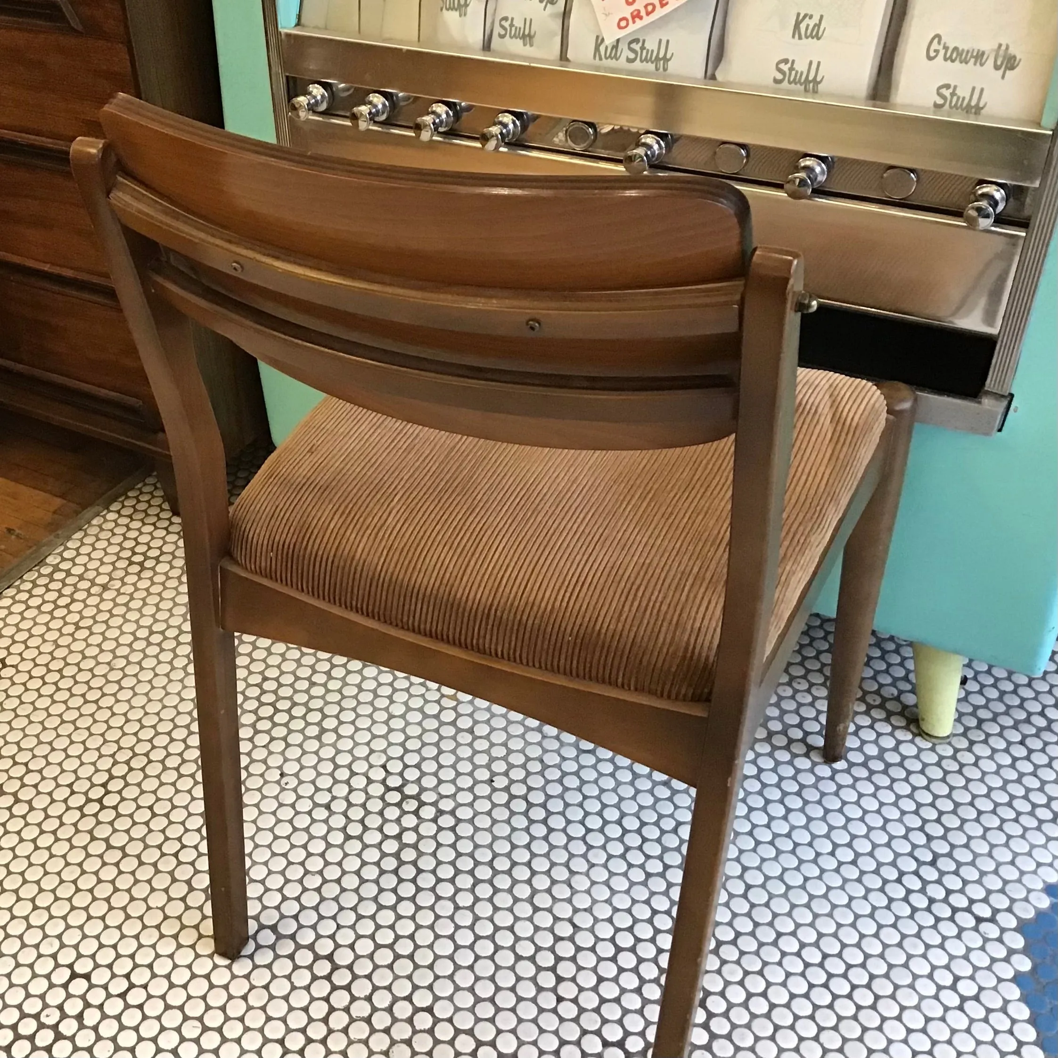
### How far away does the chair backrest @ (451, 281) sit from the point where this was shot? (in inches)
38.5 inches.

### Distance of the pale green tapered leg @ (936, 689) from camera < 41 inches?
No.

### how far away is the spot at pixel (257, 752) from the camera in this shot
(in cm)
171.9 centimetres.

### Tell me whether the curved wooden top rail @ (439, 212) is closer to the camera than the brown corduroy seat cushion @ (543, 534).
Yes.

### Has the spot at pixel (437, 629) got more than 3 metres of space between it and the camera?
No.

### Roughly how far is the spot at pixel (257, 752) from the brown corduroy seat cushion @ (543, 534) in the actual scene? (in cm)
63.6 centimetres.

